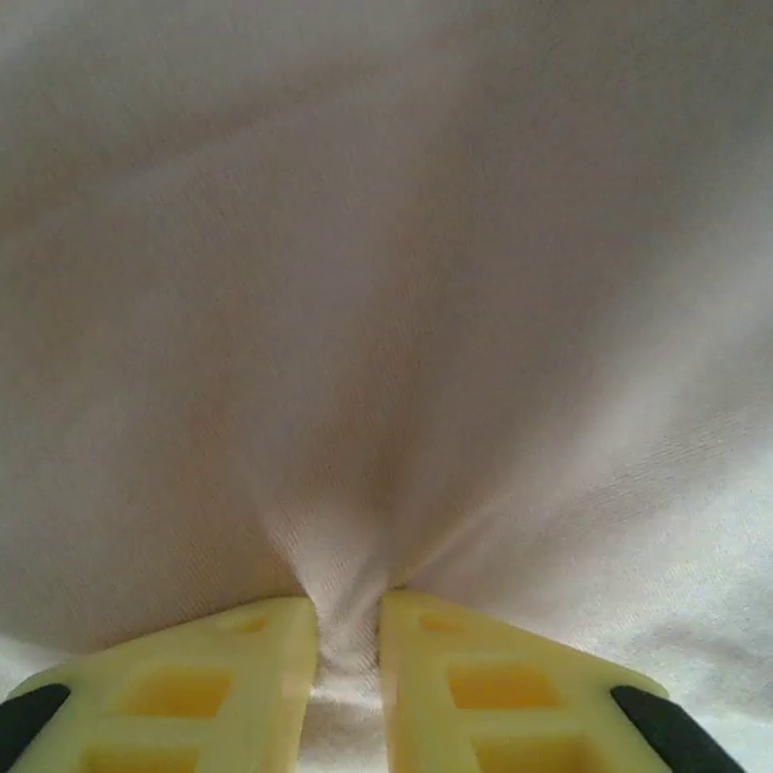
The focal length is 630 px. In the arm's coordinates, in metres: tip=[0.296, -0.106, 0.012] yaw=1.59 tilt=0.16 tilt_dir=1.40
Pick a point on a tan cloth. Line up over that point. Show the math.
Tan cloth: at (213, 305)
Spot straight below the gripper: (335, 625)
Gap right in the image ≈ -0.013 m
Gap up in the image ≈ 0.051 m
Image right, in the arm's axes = (cos(yaw), sin(yaw)) = (cos(1.59), sin(1.59)) = (-0.019, 1.000)
Image up, in the arm's axes = (-sin(yaw), cos(yaw)) = (-1.000, -0.019)
Move = gap right × image right + gap up × image up = -0.013 × (-0.019, 1.000) + 0.051 × (-1.000, -0.019) = (-0.051, -0.014) m
New position = tip + move = (0.296, -0.106) + (-0.051, -0.014) = (0.245, -0.120) m
Distance to move = √((-0.051)² + (-0.014)²) = 0.053 m
Lined up before moving (within 0.02 m)? 0.053 ≥ 0.02, so no
